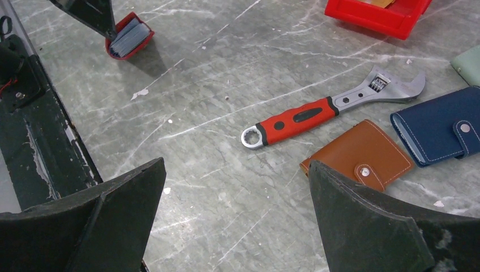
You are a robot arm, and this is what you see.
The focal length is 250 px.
Query: Hand placement for shoving the tan-brown leather wallet away from the gripper: left or right side of it, from the camera's view?
Options: left | right
Result: left
Query: Would a small pan to the right move the tan-brown leather wallet closer to the edge of the picture?
Options: no | yes
Result: no
Query: Going by the picture, should the card holder at (437, 124) be shifted left or right to make it more off-centre?
Options: left | right
Result: right
